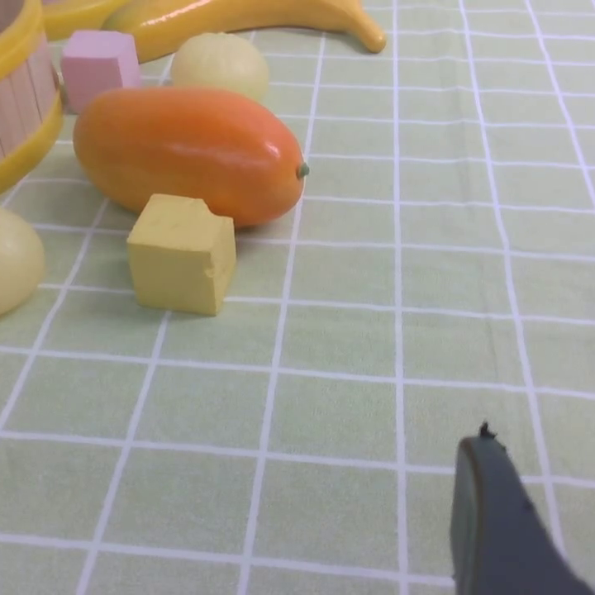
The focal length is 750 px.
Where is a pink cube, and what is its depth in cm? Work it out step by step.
Position in the image: (98, 60)
Edge pixels: (62, 75), (136, 57)
Span in the image = sqrt((136 - 62)**2 + (75 - 57)**2) = 76 px
Actual span ~ 4.3 cm
Distance from the camera = focal length * actual span / span in the image = 750 * 4.3 / 76 = 42.4 cm
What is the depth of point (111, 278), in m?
0.33
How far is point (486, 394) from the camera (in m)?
0.28
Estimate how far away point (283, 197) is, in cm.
33.0
